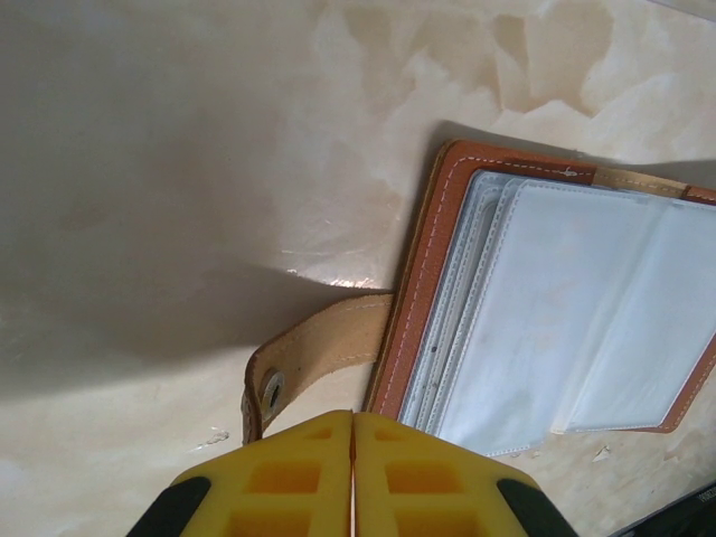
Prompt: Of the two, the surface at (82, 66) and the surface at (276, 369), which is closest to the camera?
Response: Pretty sure it's the surface at (82, 66).

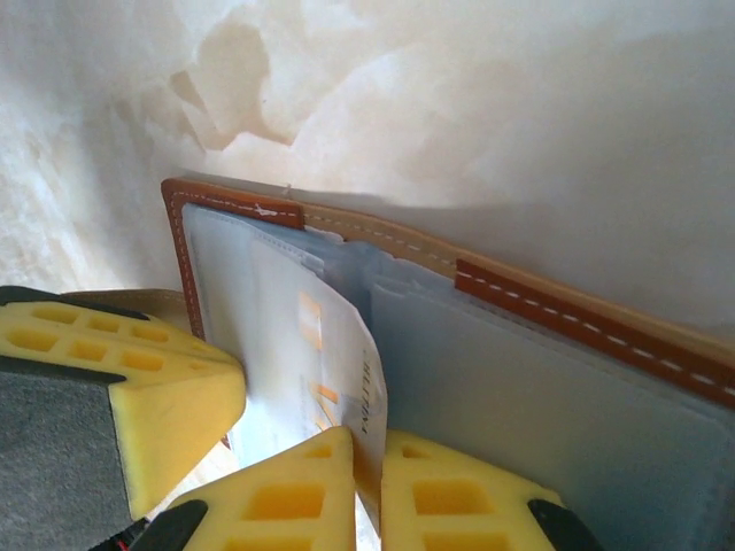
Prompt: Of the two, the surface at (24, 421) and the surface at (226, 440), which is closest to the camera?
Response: Pretty sure it's the surface at (24, 421).

